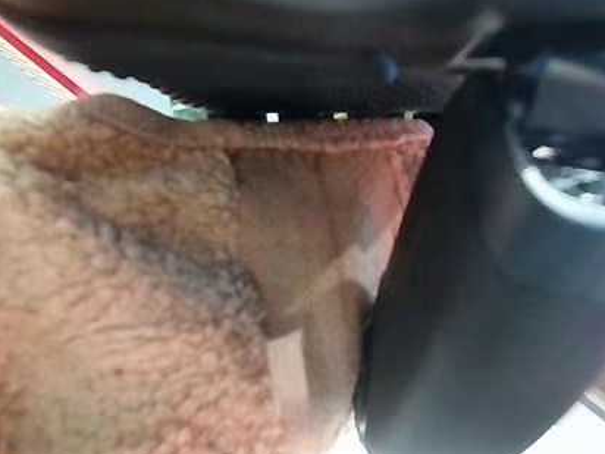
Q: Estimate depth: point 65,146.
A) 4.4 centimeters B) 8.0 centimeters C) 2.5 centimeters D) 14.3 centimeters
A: B
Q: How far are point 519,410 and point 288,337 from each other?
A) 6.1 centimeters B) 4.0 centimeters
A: B
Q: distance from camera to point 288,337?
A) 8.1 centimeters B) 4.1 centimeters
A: A
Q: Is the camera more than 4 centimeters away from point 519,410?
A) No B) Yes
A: B
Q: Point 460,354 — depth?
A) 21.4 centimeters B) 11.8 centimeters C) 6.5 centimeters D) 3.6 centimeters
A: C
